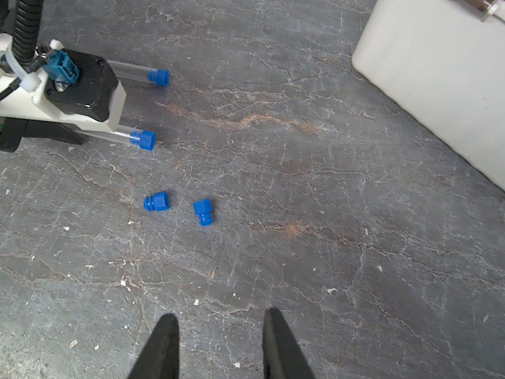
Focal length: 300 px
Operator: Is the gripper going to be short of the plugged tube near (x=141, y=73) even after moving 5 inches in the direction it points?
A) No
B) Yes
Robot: B)
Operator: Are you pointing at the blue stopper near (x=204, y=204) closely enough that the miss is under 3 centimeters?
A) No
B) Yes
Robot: A)
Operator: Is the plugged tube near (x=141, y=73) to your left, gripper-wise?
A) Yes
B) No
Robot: A)
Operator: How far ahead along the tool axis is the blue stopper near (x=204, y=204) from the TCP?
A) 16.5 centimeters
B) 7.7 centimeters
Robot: A)
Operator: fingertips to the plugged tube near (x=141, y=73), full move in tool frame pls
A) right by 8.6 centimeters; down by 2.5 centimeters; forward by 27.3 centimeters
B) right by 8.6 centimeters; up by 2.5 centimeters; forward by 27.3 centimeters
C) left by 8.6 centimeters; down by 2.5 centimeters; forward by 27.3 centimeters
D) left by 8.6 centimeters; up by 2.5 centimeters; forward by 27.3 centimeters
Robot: D)
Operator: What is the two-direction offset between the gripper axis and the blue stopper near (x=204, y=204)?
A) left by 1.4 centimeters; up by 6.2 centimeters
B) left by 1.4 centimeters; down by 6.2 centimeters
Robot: B)
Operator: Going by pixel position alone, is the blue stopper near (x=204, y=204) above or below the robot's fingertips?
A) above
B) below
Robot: A)
